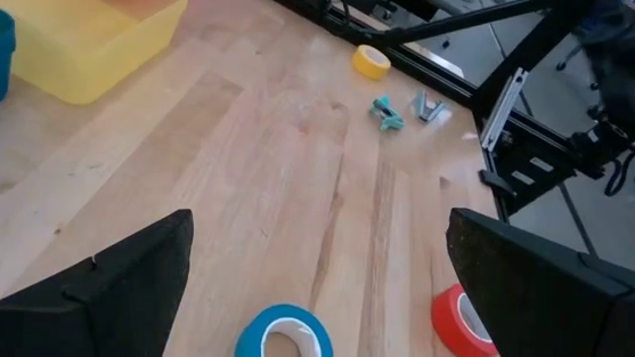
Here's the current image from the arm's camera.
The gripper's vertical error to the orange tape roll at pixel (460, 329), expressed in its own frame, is 18.4 cm down.
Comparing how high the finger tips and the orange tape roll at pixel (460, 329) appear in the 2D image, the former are higher.
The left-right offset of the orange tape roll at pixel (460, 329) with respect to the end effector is 13.8 cm right.
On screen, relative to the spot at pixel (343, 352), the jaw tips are higher.
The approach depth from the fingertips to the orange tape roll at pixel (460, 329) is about 14.2 cm.
